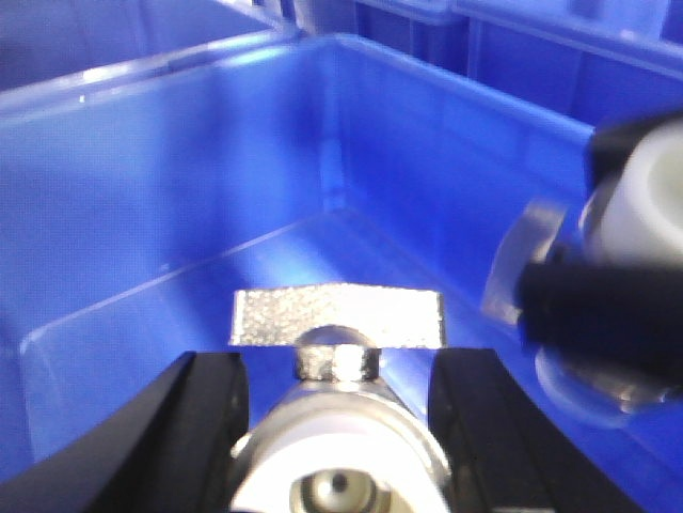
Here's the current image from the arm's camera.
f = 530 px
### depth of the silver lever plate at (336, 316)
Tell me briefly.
It's about 11.0 cm away.

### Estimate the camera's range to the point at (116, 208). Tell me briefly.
37.1 cm from the camera.

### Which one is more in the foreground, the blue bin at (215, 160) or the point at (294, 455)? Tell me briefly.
The point at (294, 455) is nearer the lens.

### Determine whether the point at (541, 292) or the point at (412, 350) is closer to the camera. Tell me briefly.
The point at (541, 292) is the nearer one.

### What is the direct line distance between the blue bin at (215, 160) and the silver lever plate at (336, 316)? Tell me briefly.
About 30.8 cm apart.

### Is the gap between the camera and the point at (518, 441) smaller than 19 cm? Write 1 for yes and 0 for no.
1

